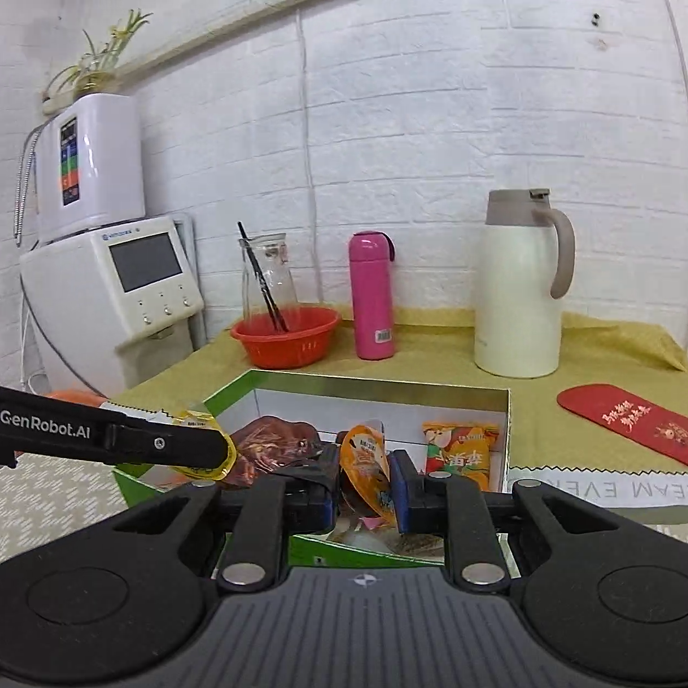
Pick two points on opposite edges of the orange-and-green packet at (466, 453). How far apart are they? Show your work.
Actual size ≈ 5.8 cm
Edges: (427, 446), (490, 458)
Apparent size = √((490 - 427)² + (458 - 446)²) = 64 px
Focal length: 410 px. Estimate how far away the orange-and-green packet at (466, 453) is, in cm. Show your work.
Depth = focal length × actual size / apparent size = 410 × 5.8 / 64 = 37.2 cm
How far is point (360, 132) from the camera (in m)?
0.627
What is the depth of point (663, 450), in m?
0.333
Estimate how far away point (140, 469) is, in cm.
29.6
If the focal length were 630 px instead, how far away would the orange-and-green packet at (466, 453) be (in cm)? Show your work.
Depth = focal length × actual size / apparent size = 630 × 5.8 / 64 = 57.1 cm
